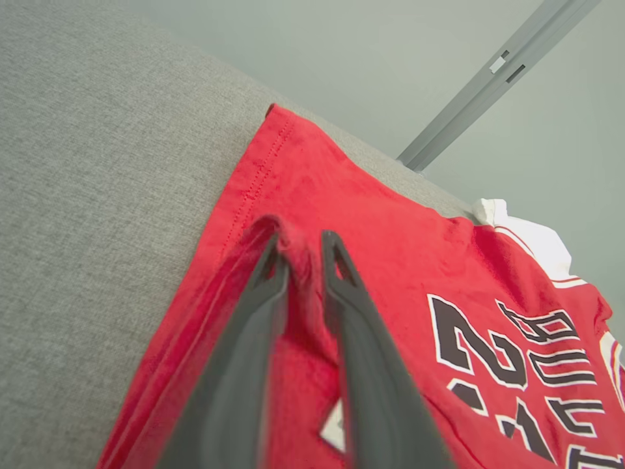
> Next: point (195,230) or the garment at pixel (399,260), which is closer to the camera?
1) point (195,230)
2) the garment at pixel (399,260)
1
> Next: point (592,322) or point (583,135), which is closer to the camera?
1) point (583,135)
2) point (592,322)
2
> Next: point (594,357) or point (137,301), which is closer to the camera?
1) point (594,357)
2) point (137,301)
2
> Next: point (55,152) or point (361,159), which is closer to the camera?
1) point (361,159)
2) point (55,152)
2
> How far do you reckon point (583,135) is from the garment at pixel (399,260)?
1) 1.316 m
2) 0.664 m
2
